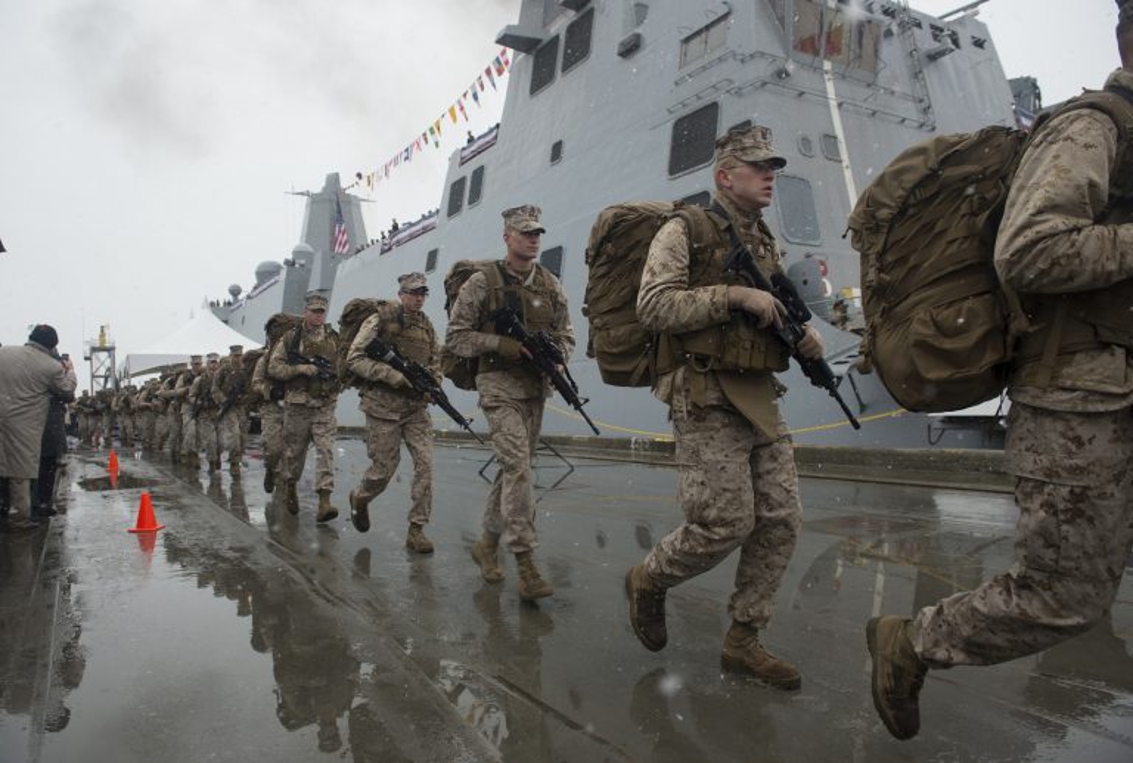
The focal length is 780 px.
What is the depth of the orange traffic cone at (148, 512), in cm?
618.0
